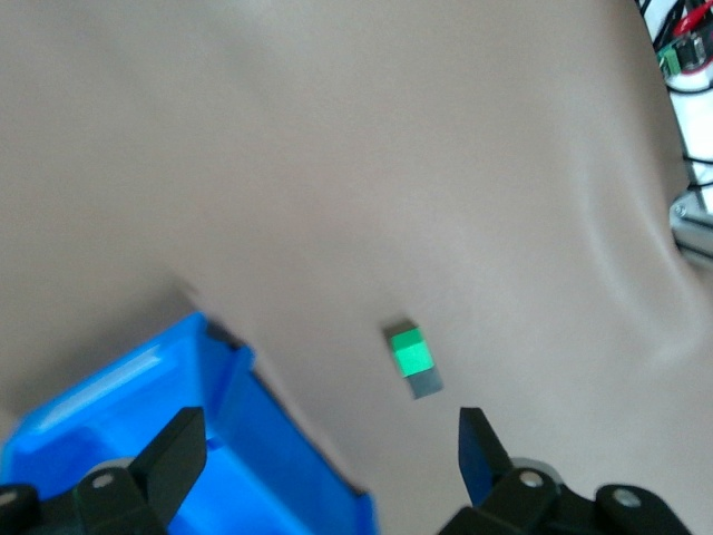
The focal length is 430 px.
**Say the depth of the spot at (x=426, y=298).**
The range from the camera to the spot at (x=426, y=298) is 0.493 m.

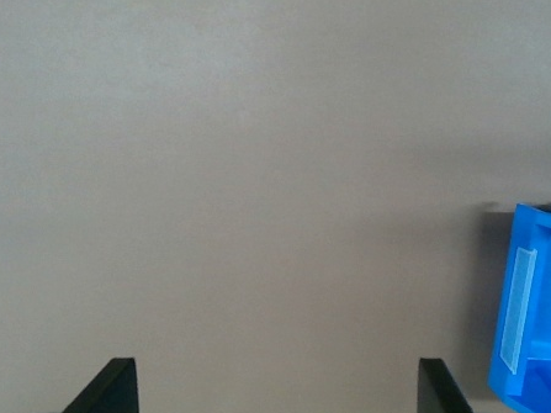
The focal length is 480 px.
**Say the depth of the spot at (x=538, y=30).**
The range from the camera to the spot at (x=538, y=30) is 0.530 m.

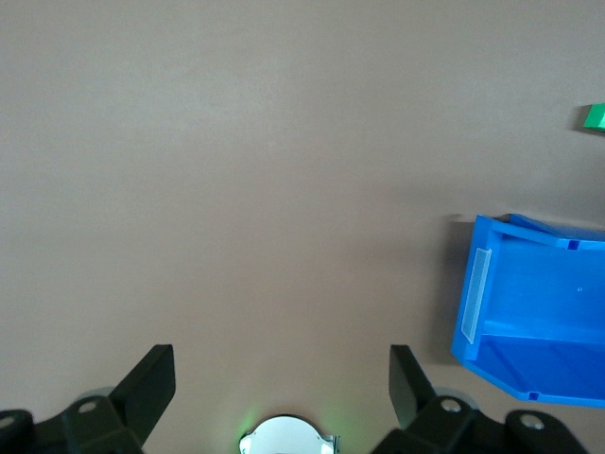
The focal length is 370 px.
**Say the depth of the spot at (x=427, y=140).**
The range from the camera to the spot at (x=427, y=140) is 0.581 m.

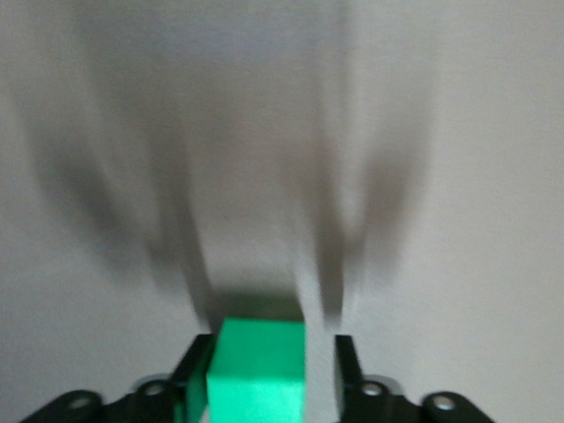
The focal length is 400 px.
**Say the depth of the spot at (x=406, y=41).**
The range from the camera to the spot at (x=406, y=41) is 0.124 m.

